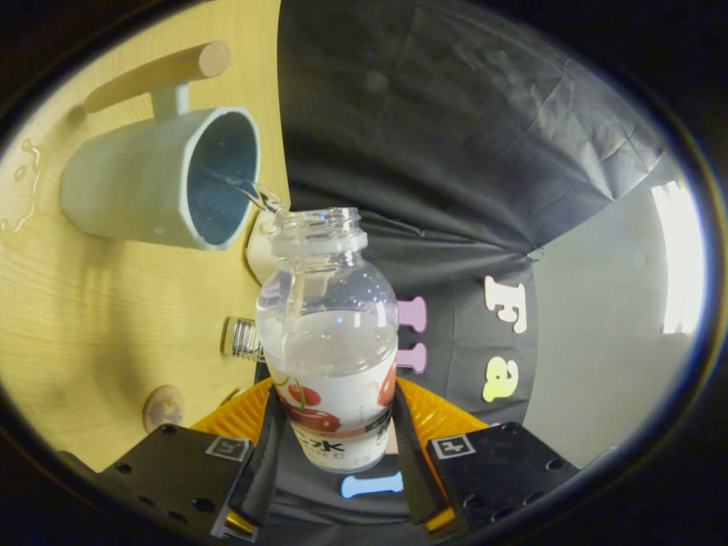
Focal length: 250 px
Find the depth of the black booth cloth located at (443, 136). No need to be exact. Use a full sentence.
The black booth cloth located at (443, 136) appears at a camera distance of 71 centimeters.
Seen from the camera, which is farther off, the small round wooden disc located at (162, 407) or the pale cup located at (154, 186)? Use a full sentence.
Out of the small round wooden disc located at (162, 407) and the pale cup located at (154, 186), the one further from the camera is the small round wooden disc.
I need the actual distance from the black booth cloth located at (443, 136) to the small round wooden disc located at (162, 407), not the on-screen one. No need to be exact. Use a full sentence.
A string stretched from the black booth cloth located at (443, 136) to the small round wooden disc located at (162, 407) would measure 106 centimeters.
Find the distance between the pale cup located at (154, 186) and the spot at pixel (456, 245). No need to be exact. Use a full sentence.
The estimated distance from the spot at pixel (456, 245) to the pale cup located at (154, 186) is 126 centimeters.
